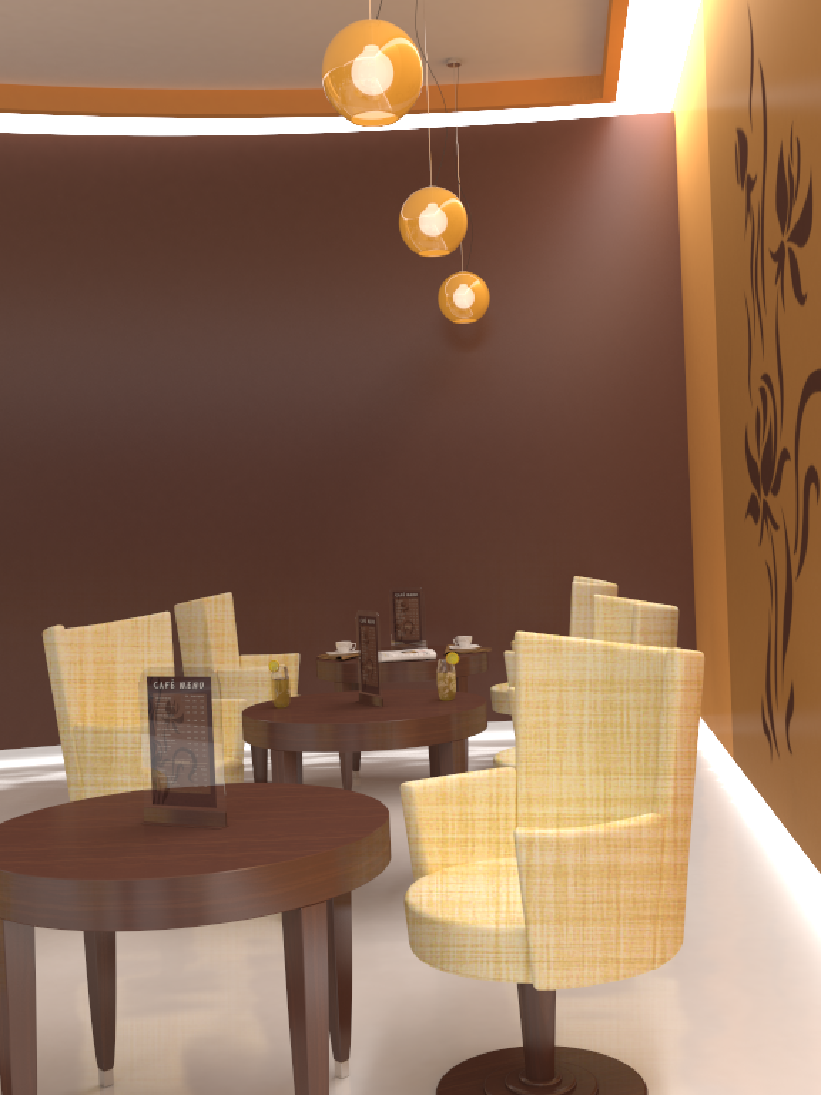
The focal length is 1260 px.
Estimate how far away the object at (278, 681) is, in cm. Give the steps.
Endpoints: (278, 660), (282, 708)
Real size ≈ 17.4 cm
Size in the image = √((282 − 278)² + (708 − 660)²) = 48 px
Depth = focal length × real size ÷ size in the image = 1260 × 17.4 ÷ 48 = 456.8 cm
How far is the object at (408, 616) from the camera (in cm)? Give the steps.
Endpoints: (408, 590), (408, 648)
Real size ≈ 29.5 cm
Size in the image = 648 − 590 = 58 px
Depth = focal length × real size ÷ size in the image = 1260 × 29.5 ÷ 58 = 640.9 cm
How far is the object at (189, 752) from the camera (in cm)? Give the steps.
Endpoints: (185, 677), (184, 825)
Real size ≈ 31.6 cm
Size in the image = √((185 − 184)² + (825 − 677)²) = 148 px
Depth = focal length × real size ÷ size in the image = 1260 × 31.6 ÷ 148 = 269.0 cm
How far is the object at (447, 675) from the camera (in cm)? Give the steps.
Endpoints: (448, 649), (444, 701)
Real size ≈ 18.7 cm
Size in the image = √((448 − 444)² + (701 − 649)²) = 52 px
Depth = focal length × real size ÷ size in the image = 1260 × 18.7 ÷ 52 = 453.1 cm
